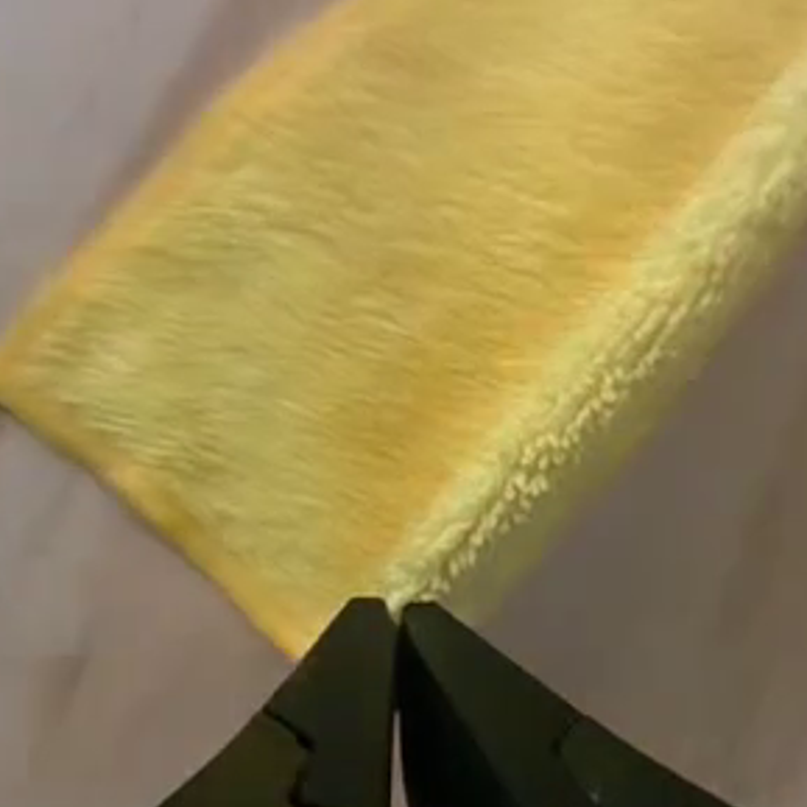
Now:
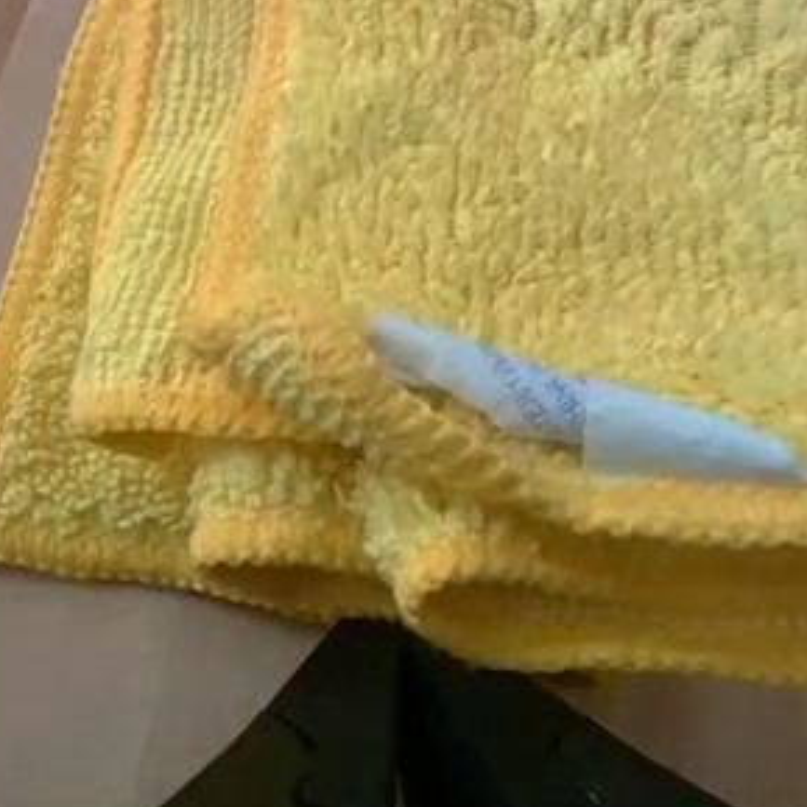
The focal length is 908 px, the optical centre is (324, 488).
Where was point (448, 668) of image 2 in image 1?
on the gripper
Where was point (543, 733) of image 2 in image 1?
on the gripper
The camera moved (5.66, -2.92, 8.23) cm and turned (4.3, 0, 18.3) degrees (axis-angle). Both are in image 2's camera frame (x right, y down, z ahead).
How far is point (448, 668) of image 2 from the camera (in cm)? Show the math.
Same point in image 1: it moves with the camera, so can't triangulate
Depth ~ 8.4 cm
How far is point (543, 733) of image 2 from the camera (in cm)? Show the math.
Same point in image 1: it moves with the camera, so can't triangulate
Depth ~ 7.1 cm
